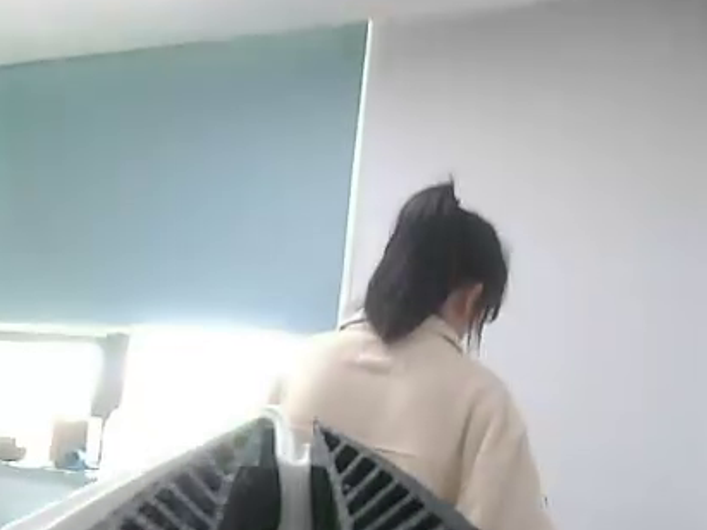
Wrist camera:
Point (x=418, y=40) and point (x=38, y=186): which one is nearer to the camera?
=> Point (x=418, y=40)
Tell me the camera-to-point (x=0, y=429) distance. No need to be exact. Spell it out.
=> Two hundred eighty-two centimetres
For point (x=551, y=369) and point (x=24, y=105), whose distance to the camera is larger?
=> Point (x=24, y=105)
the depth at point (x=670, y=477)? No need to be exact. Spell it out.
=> One hundred eighty-seven centimetres
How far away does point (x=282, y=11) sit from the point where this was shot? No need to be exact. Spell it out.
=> Two hundred fifty-nine centimetres
